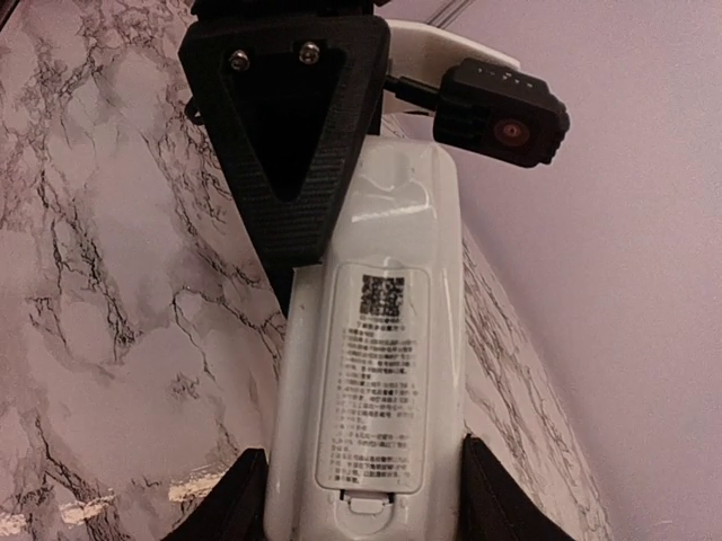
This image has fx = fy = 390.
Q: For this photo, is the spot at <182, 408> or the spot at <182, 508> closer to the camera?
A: spot at <182, 508>
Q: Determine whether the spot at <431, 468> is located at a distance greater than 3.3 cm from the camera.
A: Yes
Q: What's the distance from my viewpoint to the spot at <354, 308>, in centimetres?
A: 9.3
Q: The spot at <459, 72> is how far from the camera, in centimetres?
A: 13.3
